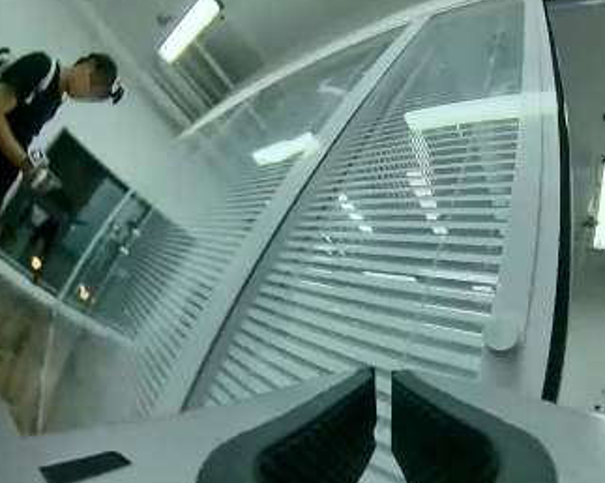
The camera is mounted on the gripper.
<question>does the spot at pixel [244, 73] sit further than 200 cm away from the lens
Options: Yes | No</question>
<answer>Yes</answer>
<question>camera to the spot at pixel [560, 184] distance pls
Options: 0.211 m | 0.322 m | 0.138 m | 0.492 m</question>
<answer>0.211 m</answer>
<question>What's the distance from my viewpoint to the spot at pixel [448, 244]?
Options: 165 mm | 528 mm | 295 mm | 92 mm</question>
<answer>295 mm</answer>
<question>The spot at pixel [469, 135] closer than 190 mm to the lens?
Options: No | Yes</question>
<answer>No</answer>
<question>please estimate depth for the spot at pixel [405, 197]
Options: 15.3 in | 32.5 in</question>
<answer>15.3 in</answer>
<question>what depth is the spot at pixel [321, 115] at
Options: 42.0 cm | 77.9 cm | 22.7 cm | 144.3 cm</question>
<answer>77.9 cm</answer>
